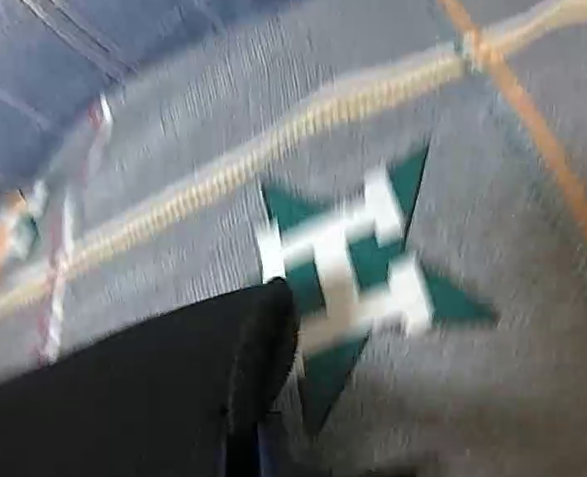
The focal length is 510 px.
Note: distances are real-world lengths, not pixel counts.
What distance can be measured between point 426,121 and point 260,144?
0.08 meters

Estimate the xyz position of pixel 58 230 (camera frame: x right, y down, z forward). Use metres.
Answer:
(-0.140, -0.007, 0.281)

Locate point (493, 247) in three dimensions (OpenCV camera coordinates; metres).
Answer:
(0.066, 0.002, 0.157)

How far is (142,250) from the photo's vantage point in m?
0.23

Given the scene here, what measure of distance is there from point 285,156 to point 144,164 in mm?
95

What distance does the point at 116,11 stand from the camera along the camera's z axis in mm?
301

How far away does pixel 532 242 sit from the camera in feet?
0.50

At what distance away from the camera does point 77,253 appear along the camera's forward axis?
256 millimetres

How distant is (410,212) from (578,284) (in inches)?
2.52

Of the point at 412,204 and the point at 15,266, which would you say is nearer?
the point at 412,204

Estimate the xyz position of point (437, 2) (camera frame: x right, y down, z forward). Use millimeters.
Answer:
(75, -119, 229)

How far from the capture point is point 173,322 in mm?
146

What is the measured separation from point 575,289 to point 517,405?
0.04 meters

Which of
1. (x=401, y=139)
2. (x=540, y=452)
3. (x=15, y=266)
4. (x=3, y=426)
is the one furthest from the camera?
(x=15, y=266)

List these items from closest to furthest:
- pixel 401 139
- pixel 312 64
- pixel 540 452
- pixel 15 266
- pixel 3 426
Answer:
pixel 540 452, pixel 3 426, pixel 401 139, pixel 312 64, pixel 15 266

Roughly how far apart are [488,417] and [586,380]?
0.105ft

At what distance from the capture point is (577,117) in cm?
16.4

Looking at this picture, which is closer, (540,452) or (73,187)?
(540,452)

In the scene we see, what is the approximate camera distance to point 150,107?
30.4 cm

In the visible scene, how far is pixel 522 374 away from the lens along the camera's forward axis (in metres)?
0.14

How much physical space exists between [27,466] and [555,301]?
0.17 metres

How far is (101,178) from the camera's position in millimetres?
286

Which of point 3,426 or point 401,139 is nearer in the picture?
point 3,426
